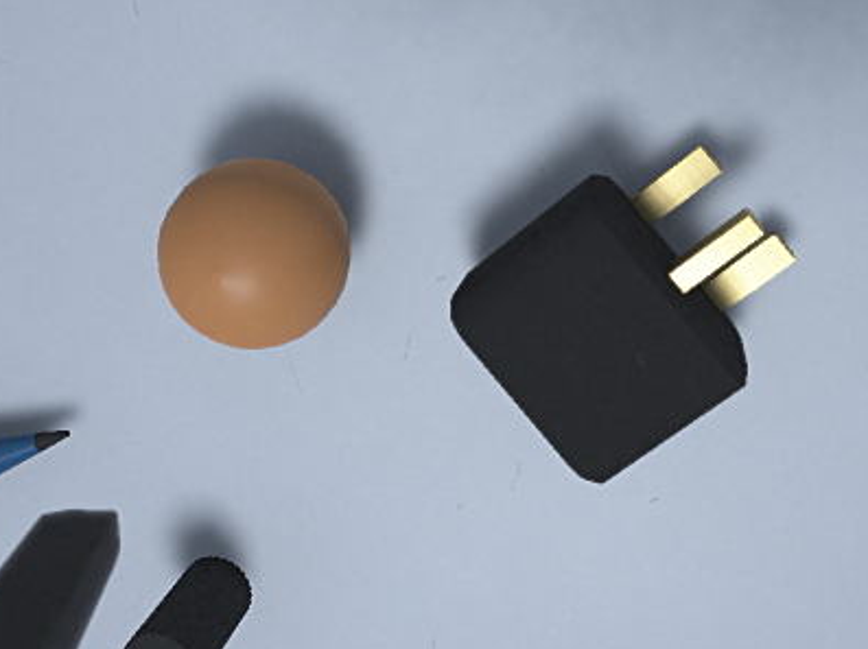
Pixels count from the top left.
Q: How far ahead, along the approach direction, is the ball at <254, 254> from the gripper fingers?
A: 0.09 m
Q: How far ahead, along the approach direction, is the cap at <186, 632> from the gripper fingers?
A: 0.10 m
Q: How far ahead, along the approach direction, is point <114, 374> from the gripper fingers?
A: 0.13 m
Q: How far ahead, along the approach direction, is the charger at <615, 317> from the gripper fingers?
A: 0.08 m
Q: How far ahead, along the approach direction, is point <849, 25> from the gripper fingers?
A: 0.11 m
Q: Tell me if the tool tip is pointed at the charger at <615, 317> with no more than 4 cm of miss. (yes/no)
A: Yes
